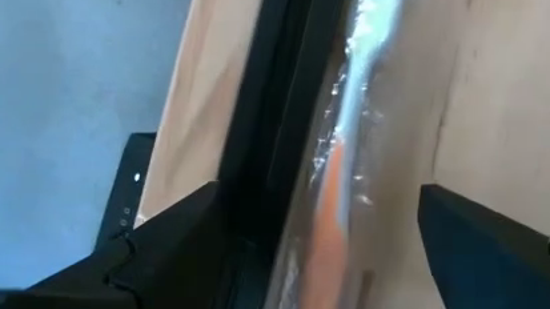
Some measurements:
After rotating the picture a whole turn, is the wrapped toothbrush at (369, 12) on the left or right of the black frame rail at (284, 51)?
right

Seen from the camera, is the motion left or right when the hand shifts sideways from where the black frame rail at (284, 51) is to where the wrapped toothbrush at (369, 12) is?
right

